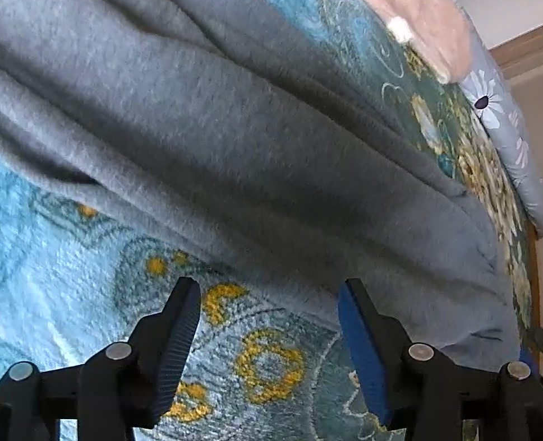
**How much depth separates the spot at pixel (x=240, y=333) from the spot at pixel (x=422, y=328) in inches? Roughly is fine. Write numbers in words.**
three inches

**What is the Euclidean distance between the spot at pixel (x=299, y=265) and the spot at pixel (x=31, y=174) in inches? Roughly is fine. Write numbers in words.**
five inches

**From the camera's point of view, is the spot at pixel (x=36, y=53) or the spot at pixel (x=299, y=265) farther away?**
the spot at pixel (x=299, y=265)

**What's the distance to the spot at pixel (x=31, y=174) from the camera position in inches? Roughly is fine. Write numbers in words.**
four inches

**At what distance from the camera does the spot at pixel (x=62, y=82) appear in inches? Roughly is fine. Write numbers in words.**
four inches

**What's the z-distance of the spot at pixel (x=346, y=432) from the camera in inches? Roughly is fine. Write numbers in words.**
seven inches

